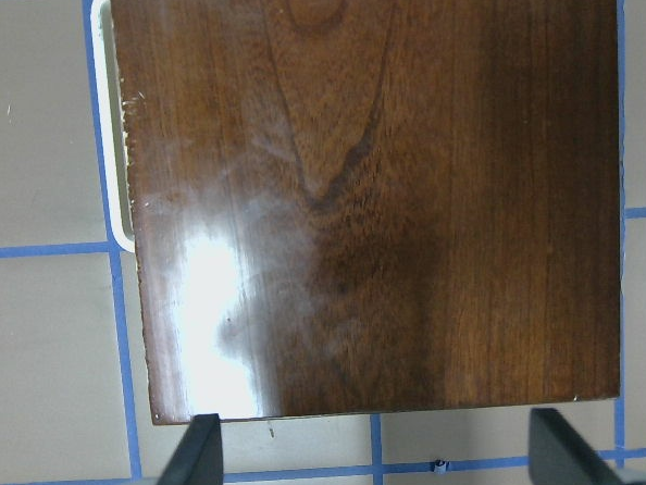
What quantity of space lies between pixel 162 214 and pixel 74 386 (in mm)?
321

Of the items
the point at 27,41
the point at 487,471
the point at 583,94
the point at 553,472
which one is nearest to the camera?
the point at 553,472

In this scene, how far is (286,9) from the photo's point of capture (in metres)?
0.257

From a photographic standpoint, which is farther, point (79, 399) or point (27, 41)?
point (79, 399)

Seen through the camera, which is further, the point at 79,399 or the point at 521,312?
the point at 79,399

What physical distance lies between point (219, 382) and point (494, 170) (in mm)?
186

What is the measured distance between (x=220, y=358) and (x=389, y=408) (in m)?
0.097

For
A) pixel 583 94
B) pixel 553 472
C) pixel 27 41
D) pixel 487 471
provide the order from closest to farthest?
1. pixel 553 472
2. pixel 583 94
3. pixel 27 41
4. pixel 487 471

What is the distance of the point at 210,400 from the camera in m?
0.278

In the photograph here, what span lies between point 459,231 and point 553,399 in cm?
10.7

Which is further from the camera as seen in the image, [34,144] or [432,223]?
[34,144]

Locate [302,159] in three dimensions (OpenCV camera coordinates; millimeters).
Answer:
(-11, -44, 265)

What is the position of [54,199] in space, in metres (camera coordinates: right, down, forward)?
(-0.254, -0.041, 0.482)

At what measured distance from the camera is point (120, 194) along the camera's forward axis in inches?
18.40

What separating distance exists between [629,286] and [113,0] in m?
0.490

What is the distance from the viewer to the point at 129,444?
504mm

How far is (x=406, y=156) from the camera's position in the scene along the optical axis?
263mm

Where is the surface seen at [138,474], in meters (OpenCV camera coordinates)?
(-0.184, 0.232, 0.508)

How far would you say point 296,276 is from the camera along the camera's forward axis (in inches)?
10.67

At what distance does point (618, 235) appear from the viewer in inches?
10.41

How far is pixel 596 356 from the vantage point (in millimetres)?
271

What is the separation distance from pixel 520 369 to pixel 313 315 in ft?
0.381

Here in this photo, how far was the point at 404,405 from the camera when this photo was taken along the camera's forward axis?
10.88 inches
